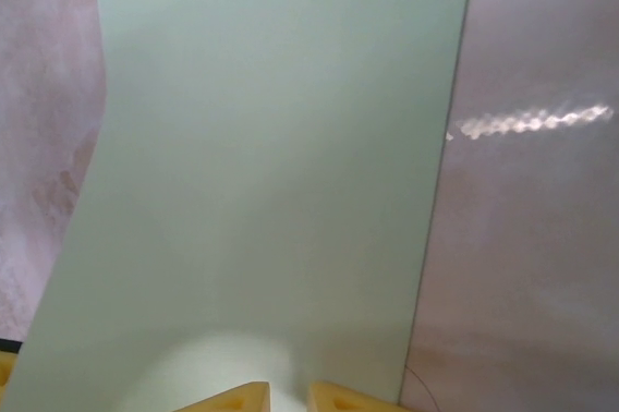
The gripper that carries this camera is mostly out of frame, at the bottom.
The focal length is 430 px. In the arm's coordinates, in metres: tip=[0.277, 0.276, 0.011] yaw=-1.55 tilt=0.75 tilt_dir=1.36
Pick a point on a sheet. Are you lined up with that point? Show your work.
Sheet: at (267, 193)
Going straight down, the gripper lands at: (299, 396)
Gap right in the image ~ -0.007 m
Gap up in the image ~ 0.045 m
Image right, in the arm's axes = (cos(yaw), sin(yaw)) = (cos(-1.55), sin(-1.55)) = (0.021, -1.000)
Image up, in the arm's axes = (-sin(yaw), cos(yaw)) = (1.000, 0.021)
Move = gap right * image right + gap up * image up = -0.007 * (0.021, -1.000) + 0.045 * (1.000, 0.021) = (0.045, 0.008) m
New position = tip + move = (0.277, 0.276) + (0.045, 0.008) = (0.322, 0.284) m
Length of the move = sqrt(0.045**2 + 0.008**2) = 0.046 m
Lined up (within 0.02 m)? 0.046 >= 0.02, so no
